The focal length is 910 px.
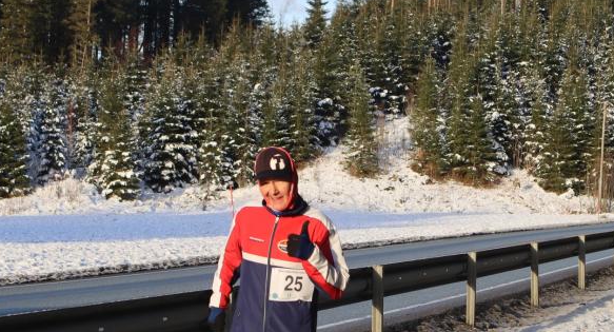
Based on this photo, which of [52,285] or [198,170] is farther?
[198,170]

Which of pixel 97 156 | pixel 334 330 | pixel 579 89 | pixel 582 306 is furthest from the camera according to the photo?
pixel 579 89

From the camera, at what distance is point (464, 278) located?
12231mm

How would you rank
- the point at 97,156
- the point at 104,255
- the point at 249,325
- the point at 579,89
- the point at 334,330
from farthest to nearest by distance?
the point at 579,89 → the point at 97,156 → the point at 104,255 → the point at 334,330 → the point at 249,325

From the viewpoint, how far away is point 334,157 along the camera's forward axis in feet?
241

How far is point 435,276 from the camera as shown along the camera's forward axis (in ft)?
37.7

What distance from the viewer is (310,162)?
72071mm

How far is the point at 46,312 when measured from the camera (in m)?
6.49

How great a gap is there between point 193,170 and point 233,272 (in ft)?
206

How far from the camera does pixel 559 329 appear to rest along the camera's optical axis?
39.0ft

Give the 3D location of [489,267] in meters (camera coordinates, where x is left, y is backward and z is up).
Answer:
(-2.59, -12.83, -1.43)

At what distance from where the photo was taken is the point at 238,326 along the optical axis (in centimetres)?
483

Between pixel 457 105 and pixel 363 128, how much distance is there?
28.0 ft

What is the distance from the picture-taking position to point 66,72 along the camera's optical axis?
77.9m

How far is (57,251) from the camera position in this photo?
2143 centimetres

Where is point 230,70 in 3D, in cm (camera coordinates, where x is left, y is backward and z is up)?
(624, -7466, 783)

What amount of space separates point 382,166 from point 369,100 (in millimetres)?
5483

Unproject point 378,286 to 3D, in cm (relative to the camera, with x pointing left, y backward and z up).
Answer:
(-79, -999, -131)

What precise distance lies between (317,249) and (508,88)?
76.5 m

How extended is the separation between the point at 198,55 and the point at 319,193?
71.9ft

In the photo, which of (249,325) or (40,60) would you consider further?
(40,60)

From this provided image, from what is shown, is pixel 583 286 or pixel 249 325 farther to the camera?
pixel 583 286

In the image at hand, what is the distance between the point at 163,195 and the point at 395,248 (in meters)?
39.5
